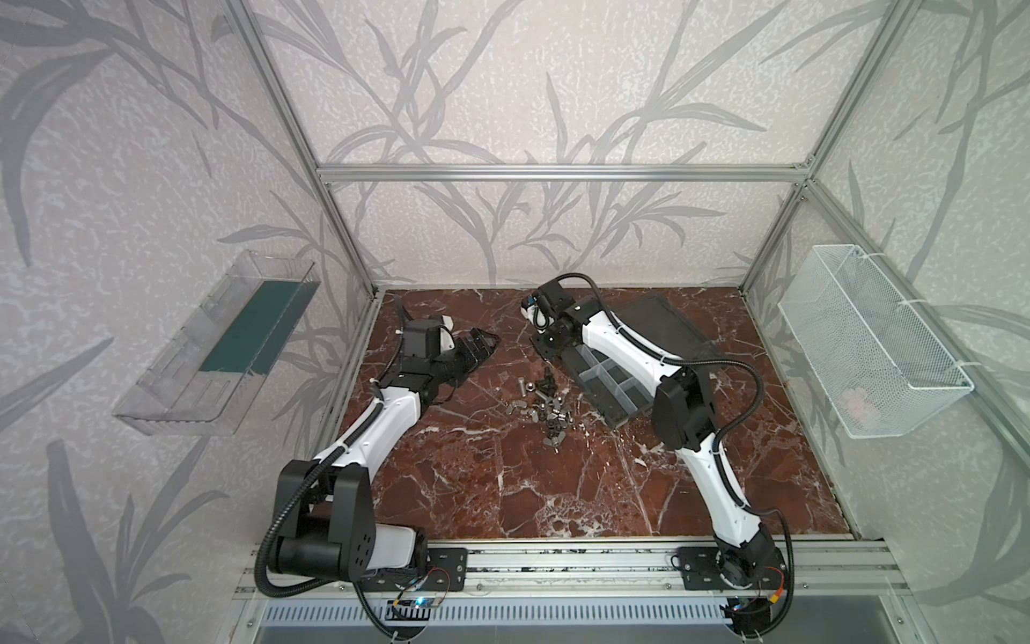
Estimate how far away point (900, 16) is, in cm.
72.0
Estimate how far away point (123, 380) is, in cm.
54.2
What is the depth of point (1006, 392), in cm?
58.1
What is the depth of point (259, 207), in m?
0.802
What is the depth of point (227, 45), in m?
0.717
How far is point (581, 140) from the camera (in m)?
0.931
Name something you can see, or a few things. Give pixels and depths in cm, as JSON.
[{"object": "aluminium front rail", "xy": [488, 571], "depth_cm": 76.6}, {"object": "pile of screws and nuts", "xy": [542, 404], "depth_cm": 96.9}, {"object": "aluminium frame crossbar", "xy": [348, 171], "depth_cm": 96.2}, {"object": "white wire mesh basket", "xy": [896, 385], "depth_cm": 61.5}]
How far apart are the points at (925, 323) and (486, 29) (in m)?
0.951
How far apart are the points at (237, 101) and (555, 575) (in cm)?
108.1
